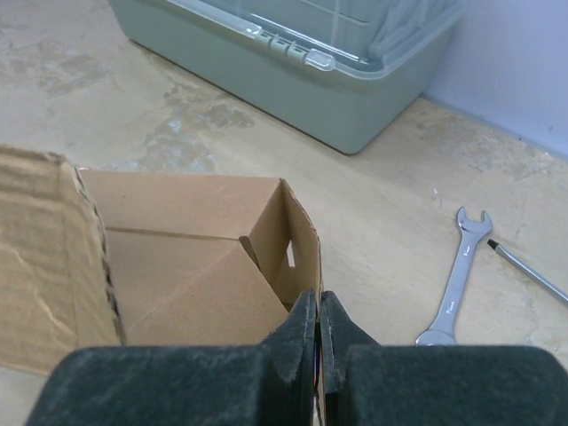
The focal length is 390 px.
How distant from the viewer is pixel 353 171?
406 mm

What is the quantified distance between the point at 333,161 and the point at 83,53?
387 millimetres

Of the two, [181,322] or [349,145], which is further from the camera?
[349,145]

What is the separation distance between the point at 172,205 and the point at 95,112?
1.127 ft

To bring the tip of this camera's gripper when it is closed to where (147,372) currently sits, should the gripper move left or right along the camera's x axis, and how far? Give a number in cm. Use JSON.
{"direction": "left", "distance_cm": 2.5}

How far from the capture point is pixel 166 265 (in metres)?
0.16

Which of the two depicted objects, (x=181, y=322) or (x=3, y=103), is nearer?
(x=181, y=322)

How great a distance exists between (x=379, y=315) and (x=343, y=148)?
0.18m

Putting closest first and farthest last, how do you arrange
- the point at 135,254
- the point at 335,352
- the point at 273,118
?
the point at 335,352 < the point at 135,254 < the point at 273,118

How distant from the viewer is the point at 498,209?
0.37m

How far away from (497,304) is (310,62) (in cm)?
26.2

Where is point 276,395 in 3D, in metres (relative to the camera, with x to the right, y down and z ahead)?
(-0.001, 0.021, 0.044)

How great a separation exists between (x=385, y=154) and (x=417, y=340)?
21.4cm

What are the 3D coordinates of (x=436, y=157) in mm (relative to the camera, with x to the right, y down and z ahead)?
(172, -63, 420)

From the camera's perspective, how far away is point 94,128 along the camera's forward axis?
1.482 feet

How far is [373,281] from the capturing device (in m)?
0.32

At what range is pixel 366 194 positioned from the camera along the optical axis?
0.39m

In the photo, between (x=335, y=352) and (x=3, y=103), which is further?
(x=3, y=103)

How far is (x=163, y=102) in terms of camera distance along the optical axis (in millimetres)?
482

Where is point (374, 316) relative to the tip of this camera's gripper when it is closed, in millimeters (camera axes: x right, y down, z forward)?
(59, 55, 155)

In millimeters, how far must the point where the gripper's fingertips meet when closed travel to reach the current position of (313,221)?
218

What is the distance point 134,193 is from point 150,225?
3.2cm

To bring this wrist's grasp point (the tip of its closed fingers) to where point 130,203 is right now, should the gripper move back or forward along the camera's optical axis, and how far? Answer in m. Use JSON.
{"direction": "forward", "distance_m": 0.048}

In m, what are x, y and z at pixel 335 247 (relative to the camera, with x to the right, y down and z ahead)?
(0.048, 0.031, 0.345)

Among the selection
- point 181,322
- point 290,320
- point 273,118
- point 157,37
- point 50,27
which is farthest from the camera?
point 50,27

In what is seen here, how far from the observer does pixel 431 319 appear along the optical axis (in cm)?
29.8

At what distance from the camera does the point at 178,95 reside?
0.49 metres
